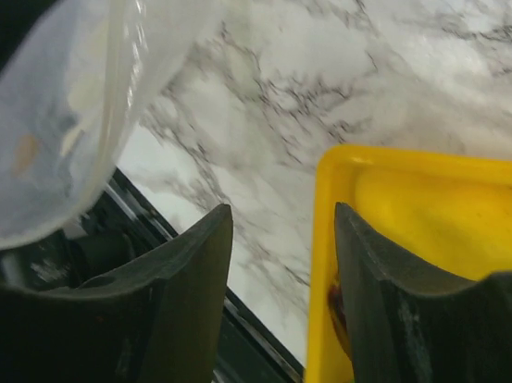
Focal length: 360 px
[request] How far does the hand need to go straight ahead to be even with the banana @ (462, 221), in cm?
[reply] roughly 1.6 centimetres
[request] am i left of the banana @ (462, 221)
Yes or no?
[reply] yes
